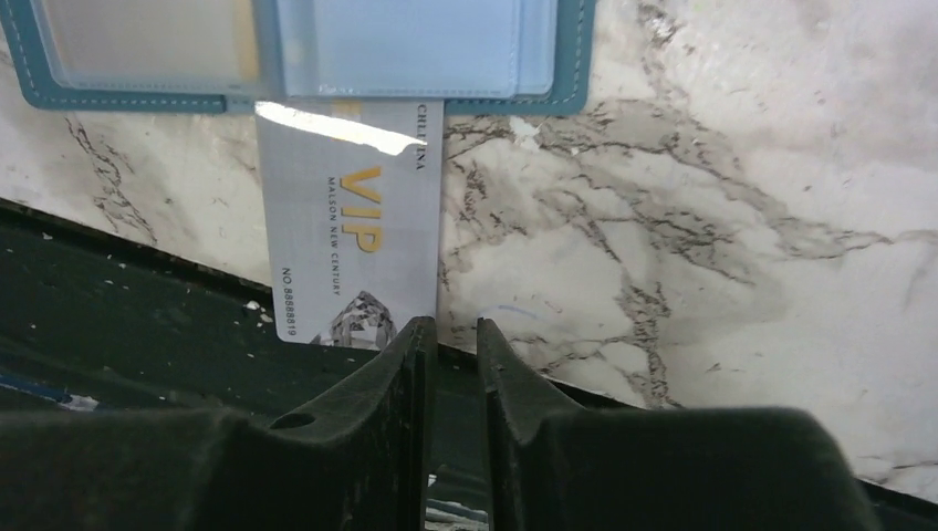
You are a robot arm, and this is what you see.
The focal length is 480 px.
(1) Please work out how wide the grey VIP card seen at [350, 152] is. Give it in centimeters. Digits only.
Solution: 5
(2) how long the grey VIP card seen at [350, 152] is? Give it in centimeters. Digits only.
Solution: 8
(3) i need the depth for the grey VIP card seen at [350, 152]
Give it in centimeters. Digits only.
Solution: 14
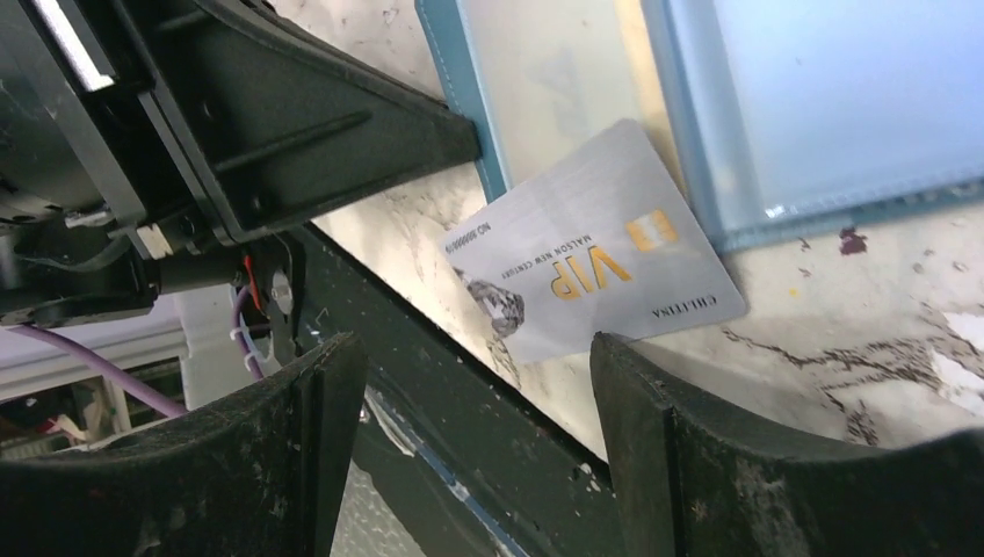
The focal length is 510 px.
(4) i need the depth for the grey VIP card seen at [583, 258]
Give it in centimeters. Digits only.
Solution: 15
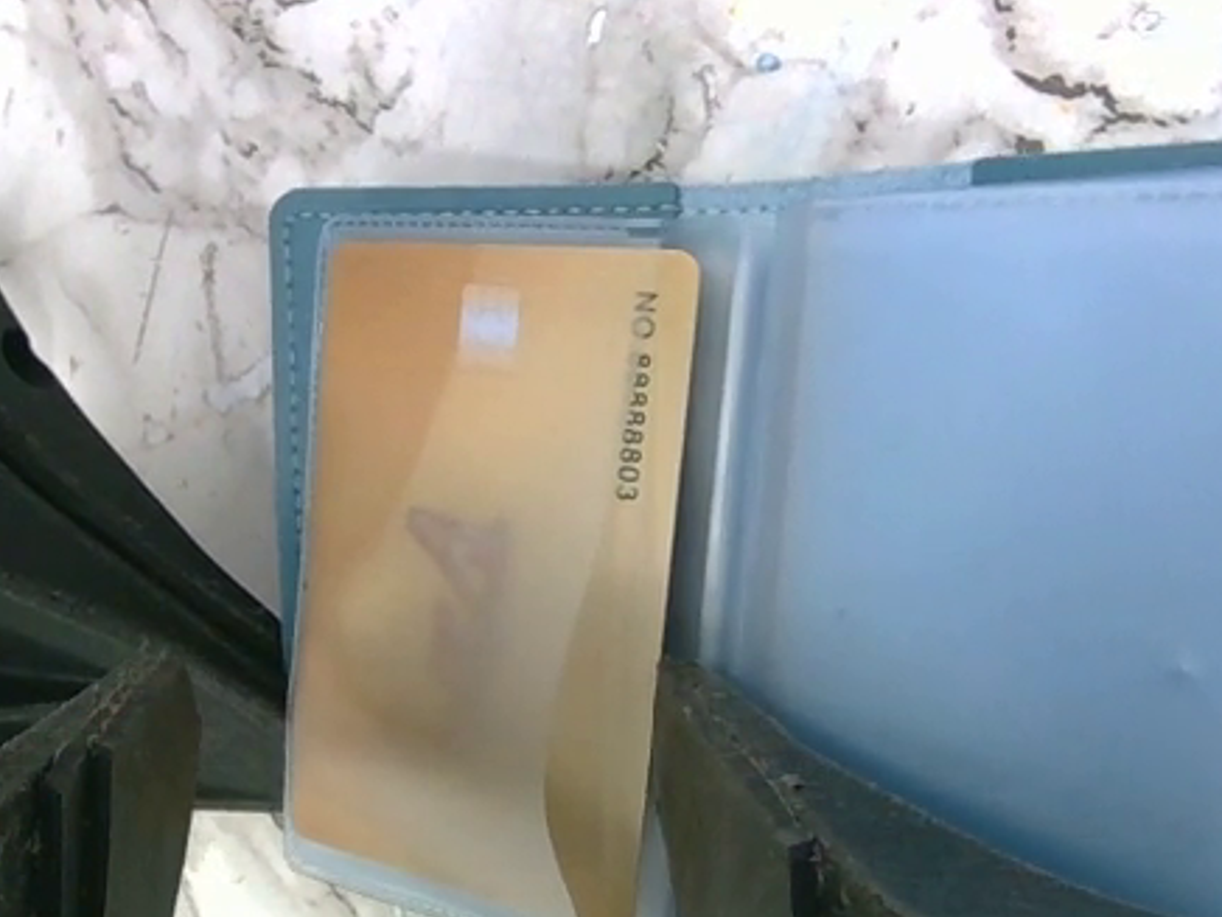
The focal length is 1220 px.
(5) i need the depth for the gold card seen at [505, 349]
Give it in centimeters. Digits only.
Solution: 15
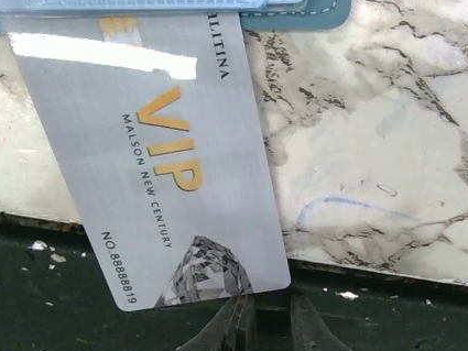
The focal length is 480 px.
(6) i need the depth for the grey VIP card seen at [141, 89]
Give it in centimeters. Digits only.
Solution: 12
